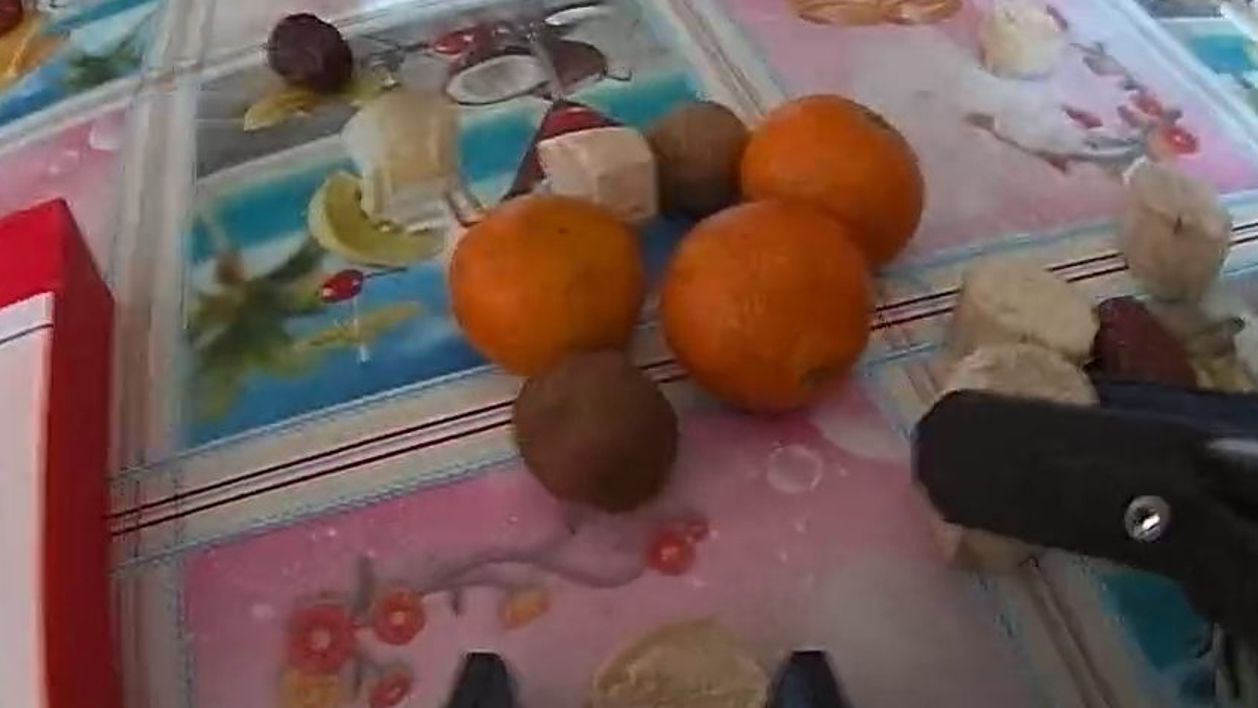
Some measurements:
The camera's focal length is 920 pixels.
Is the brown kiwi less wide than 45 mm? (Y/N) Y
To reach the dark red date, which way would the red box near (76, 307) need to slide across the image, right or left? right
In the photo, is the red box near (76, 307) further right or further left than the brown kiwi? left
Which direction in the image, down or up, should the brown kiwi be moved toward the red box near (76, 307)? up
